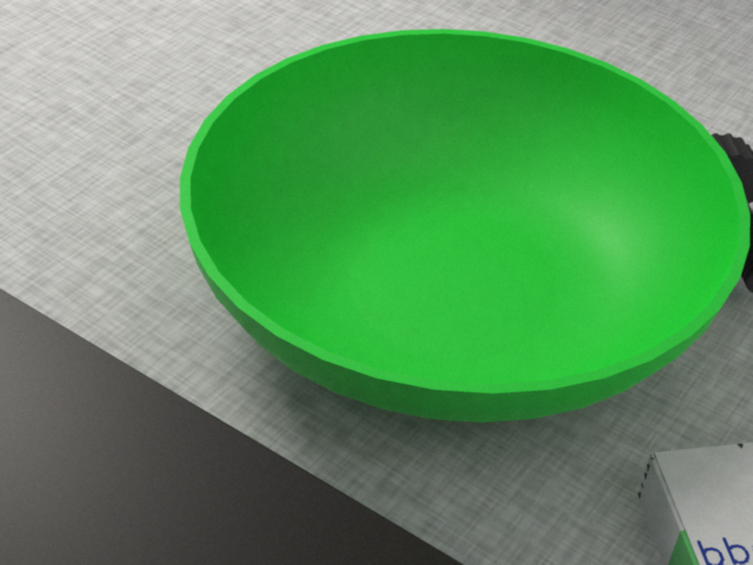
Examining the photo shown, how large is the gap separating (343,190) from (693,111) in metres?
0.146

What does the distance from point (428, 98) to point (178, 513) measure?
0.197m

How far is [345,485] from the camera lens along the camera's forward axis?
322 millimetres

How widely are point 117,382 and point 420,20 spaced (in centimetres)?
25.5

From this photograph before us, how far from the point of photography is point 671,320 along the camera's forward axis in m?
0.342

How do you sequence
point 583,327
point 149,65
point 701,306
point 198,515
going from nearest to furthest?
point 198,515 < point 701,306 < point 583,327 < point 149,65

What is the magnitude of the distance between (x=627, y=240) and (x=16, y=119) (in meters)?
0.221

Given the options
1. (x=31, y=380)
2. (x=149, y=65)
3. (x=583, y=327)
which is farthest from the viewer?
(x=149, y=65)

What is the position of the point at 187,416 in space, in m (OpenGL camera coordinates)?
(-0.045, -0.031, -0.283)

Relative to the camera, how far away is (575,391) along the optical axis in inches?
11.58

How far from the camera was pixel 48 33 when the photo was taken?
0.476 meters

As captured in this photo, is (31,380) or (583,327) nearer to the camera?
(31,380)

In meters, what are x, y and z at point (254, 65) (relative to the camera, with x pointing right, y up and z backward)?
(-0.047, 0.084, -0.465)

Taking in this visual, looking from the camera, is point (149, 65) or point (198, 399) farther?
point (149, 65)

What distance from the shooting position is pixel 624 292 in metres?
0.367

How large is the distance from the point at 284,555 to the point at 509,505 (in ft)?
0.272

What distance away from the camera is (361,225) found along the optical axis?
0.392m

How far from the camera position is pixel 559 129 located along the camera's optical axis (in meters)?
0.405

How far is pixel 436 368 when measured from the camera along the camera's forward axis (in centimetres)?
34.7

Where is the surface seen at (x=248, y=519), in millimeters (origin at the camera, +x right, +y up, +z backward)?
(-28, -52, -263)

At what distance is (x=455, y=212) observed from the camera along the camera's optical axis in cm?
39.9

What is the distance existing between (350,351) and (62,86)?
0.175m

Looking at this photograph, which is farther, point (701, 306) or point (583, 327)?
point (583, 327)
